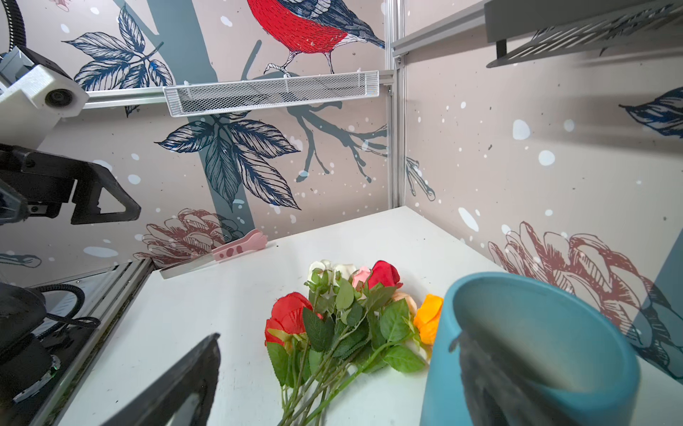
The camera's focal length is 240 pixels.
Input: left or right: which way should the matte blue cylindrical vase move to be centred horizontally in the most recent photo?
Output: left
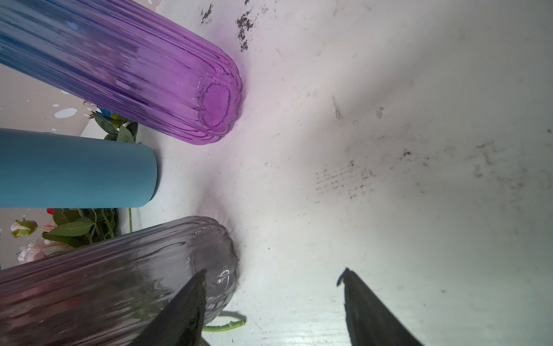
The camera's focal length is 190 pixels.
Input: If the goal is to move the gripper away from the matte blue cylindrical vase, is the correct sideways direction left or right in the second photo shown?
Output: right
